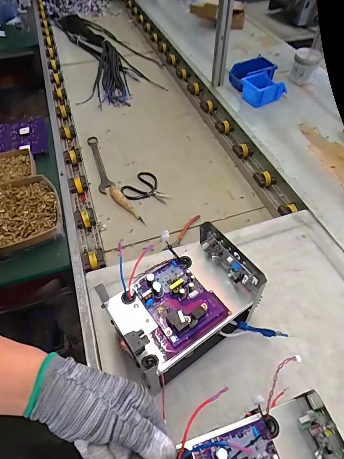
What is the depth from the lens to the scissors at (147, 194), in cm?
95.9
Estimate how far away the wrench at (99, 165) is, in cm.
102.8
